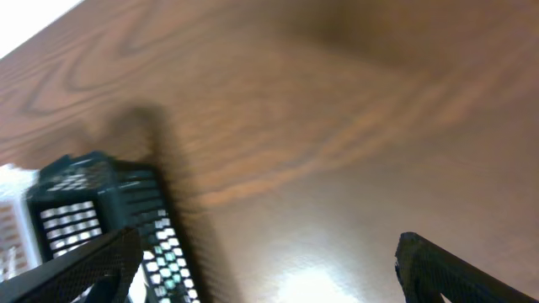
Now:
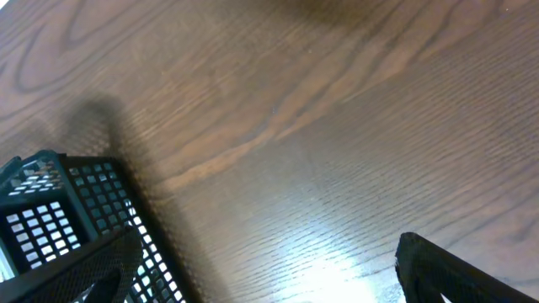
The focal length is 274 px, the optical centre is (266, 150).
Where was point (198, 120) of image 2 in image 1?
[244, 140]
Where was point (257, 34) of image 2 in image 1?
[315, 66]
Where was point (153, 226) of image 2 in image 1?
[184, 240]
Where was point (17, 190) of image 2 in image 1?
[56, 186]
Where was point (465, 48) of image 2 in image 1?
[525, 105]
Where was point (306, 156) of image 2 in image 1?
[350, 190]
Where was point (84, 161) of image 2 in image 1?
[129, 166]
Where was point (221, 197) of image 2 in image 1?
[257, 219]
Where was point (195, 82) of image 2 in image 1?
[247, 103]
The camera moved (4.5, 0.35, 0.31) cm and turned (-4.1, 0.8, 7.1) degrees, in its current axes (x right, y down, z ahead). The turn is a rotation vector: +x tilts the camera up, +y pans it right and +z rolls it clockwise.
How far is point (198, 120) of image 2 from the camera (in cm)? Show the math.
In image 1: (244, 140)
Lens distortion: small
Corrected for the turn = (244, 140) rotated by (4.1, -0.8, -7.1) degrees = (238, 123)
Parallax in x = 238 - 198 = 40 px
Pixels from centre = 238 - 266 = -28 px
Depth = (focal length * move right - pixels from centre * move ahead) / parallax = (274 * 4.5 - (-28) * 0.31) / 40 = (1233 - (-8.68)) / 40 = 1241.68 / 40 = 31.0 cm
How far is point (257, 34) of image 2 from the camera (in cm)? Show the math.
In image 1: (315, 66)
Lens distortion: small
Corrected for the turn = (315, 66) rotated by (4.1, -0.8, -7.1) degrees = (300, 39)
Parallax in x = 300 - 257 = 43 px
Pixels from centre = 300 - 266 = 34 px
Depth = (focal length * move right - pixels from centre * move ahead) / parallax = (274 * 4.5 - 34 * 0.31) / 43 = (1233 - 10.54) / 43 = 1222.46 / 43 = 28.4 cm
